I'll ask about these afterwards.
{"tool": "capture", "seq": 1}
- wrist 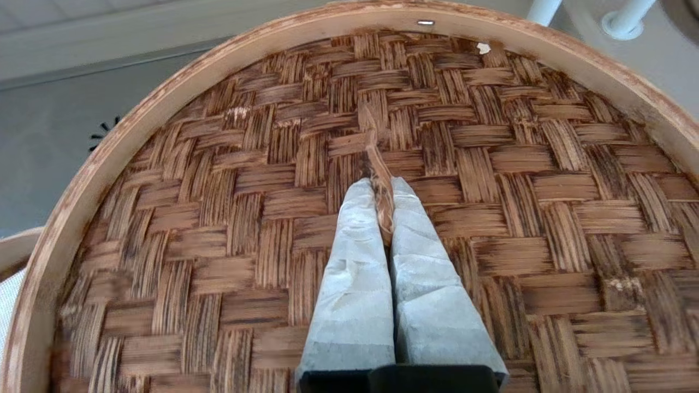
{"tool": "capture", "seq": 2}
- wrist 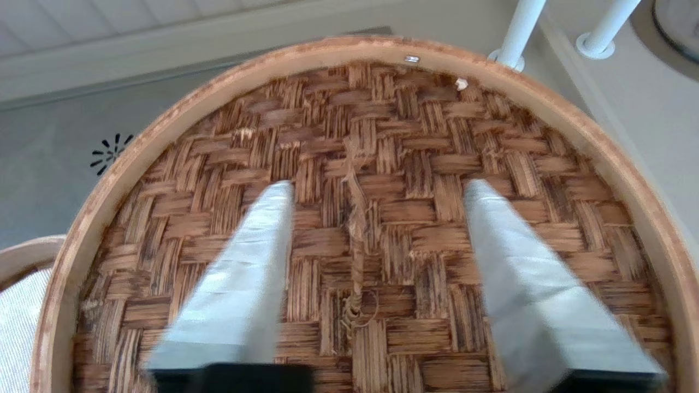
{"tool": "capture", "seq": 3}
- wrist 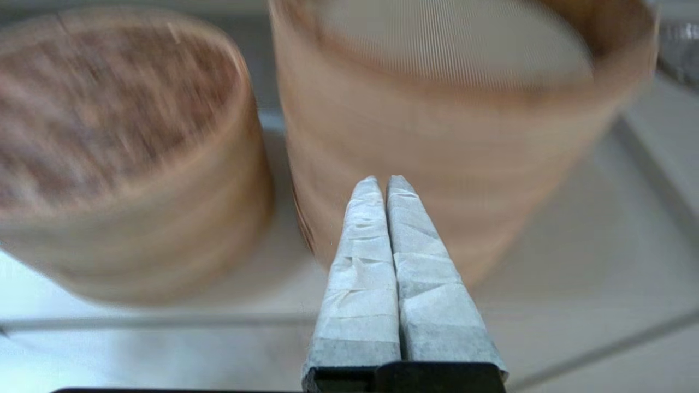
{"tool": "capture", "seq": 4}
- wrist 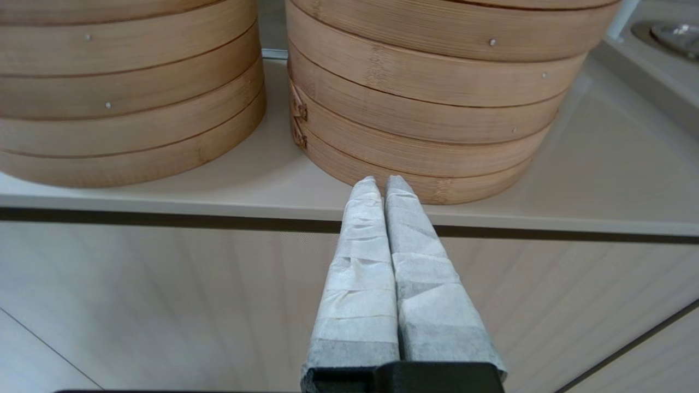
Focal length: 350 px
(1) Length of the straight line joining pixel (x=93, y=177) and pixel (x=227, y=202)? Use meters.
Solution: roughly 0.116 m
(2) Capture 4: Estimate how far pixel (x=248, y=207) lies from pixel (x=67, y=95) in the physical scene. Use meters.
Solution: roughly 0.152 m
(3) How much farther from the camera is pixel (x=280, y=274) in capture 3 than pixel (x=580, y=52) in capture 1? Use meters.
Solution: 0.259 m
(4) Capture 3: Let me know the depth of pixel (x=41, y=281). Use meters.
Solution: roughly 0.388 m
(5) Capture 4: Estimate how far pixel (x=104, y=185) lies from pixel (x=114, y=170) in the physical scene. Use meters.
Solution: roughly 0.021 m
